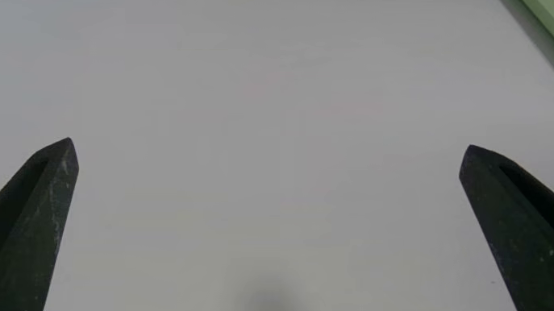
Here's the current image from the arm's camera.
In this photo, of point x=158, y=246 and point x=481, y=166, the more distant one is point x=158, y=246.
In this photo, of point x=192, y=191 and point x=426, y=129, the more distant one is point x=426, y=129.
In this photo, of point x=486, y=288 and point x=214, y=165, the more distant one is point x=214, y=165.
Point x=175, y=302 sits 7.6 in from the camera.
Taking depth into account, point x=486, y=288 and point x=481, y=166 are 4.2 in apart.
